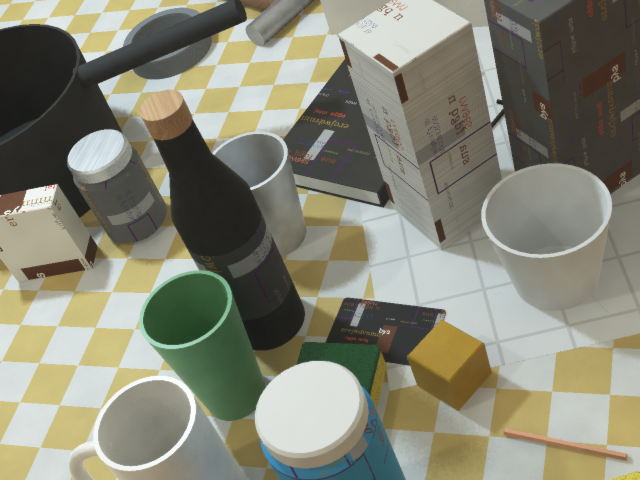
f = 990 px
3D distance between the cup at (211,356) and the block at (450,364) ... 16.3 centimeters
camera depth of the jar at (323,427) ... 54.0 centimeters
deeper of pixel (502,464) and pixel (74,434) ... pixel (74,434)
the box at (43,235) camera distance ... 86.7 centimeters
